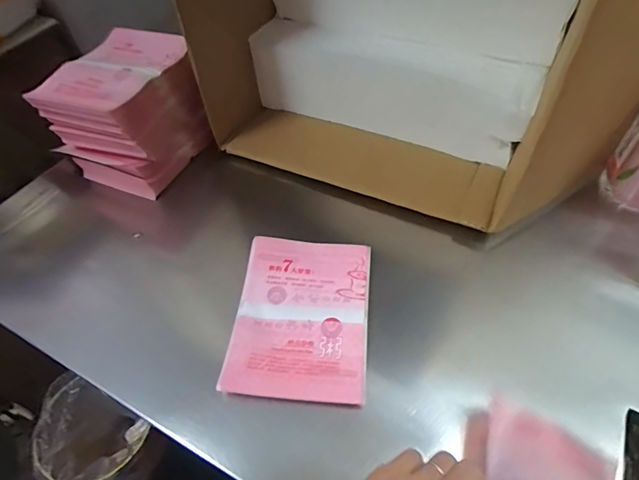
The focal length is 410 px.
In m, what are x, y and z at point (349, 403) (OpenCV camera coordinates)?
(0.025, 0.136, 0.340)

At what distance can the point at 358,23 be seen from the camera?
20.59 inches

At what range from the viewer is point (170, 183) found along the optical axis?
52.3cm

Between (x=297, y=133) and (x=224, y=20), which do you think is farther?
(x=297, y=133)

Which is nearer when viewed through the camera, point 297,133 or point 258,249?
point 258,249

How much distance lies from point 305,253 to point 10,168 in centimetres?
57.6

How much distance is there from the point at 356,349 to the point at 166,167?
327 millimetres

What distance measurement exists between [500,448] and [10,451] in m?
1.10

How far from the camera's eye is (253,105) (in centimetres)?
58.5

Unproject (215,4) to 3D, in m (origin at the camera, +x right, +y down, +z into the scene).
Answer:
(-0.124, -0.281, 0.486)

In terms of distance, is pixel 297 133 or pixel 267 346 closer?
pixel 267 346

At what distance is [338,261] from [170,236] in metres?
0.34

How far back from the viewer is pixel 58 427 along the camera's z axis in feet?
2.54

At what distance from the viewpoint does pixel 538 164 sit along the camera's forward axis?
36.4 centimetres

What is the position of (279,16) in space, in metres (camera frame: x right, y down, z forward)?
(-0.055, -0.311, 0.567)

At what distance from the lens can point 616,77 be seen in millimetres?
329

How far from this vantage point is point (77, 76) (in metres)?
0.46

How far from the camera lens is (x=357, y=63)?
548mm

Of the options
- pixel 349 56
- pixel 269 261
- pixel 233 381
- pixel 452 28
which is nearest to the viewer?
pixel 233 381

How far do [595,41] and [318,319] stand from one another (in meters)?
0.31

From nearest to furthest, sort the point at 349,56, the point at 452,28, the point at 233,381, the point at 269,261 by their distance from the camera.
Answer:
the point at 233,381
the point at 269,261
the point at 452,28
the point at 349,56

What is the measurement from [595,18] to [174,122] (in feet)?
1.41

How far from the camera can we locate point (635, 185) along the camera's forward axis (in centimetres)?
43.2
